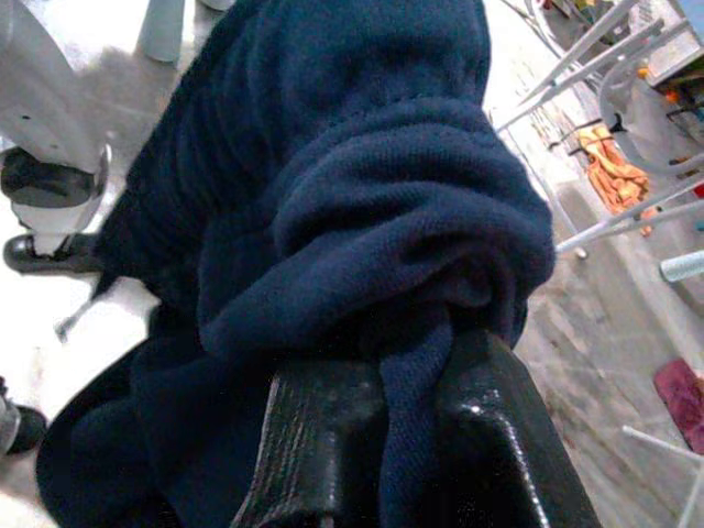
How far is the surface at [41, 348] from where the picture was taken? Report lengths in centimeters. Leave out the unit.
68.2

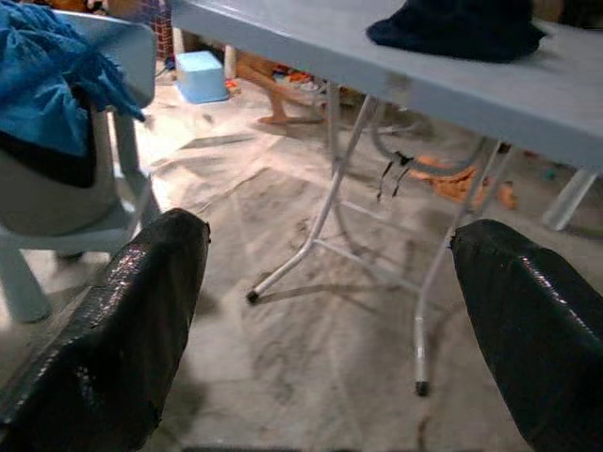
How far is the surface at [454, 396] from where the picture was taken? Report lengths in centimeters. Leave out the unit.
90.4

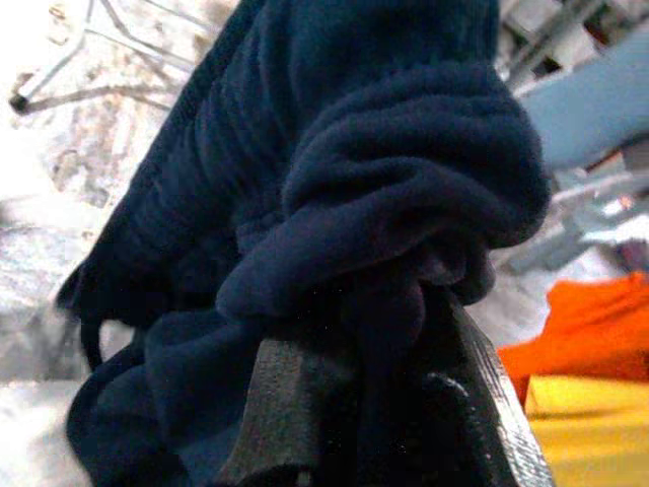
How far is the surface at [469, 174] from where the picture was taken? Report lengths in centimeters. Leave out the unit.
6.3

